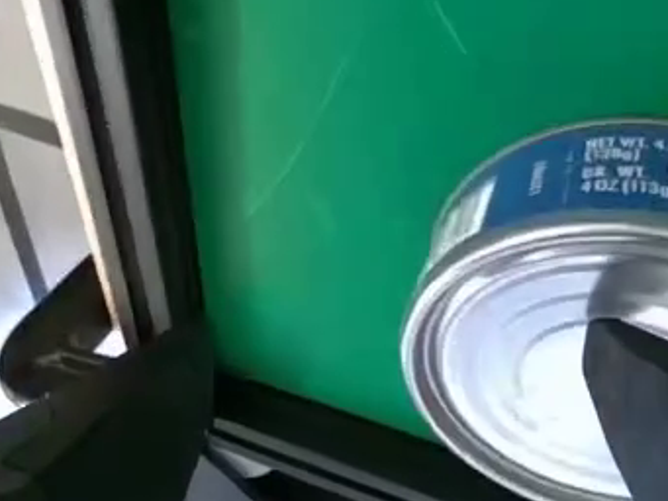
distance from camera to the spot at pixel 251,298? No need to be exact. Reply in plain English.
Roughly 0.18m.
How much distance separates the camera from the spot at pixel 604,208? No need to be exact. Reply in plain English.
Looks like 0.10m.
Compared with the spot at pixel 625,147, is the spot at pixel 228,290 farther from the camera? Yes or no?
Yes.
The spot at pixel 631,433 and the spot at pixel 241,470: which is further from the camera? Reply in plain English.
Looks like the spot at pixel 241,470.
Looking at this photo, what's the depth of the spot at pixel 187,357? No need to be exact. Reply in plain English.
Looks like 0.09m.
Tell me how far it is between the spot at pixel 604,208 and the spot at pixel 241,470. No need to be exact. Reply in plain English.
roughly 0.17m
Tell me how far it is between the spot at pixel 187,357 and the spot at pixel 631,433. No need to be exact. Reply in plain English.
0.07m
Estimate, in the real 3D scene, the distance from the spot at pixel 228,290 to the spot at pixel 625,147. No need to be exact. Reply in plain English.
Looks like 0.12m.
